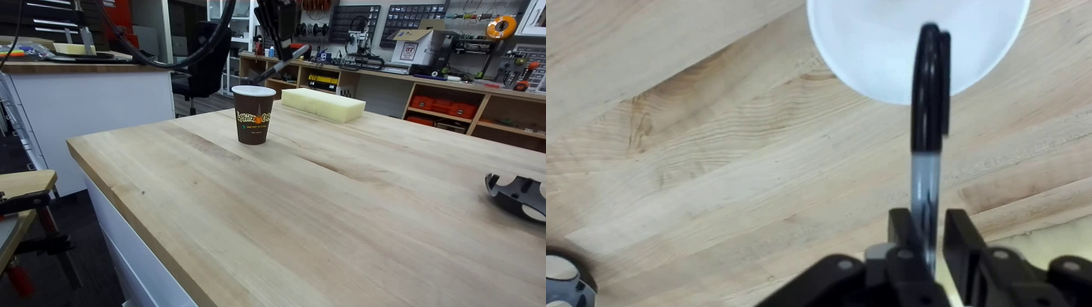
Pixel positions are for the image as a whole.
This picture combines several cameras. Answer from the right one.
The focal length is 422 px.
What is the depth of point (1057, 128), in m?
0.348
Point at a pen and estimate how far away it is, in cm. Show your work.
Position in the image: (925, 101)
Opposite edges: (911, 148), (941, 148)
Span in pixels = 941 − 911 = 30 px
Actual span ≈ 1.1 cm
Depth = focal length × actual span / span in pixels = 422 × 1.1 / 30 = 15.5 cm
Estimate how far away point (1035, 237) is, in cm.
43.9
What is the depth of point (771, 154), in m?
0.358
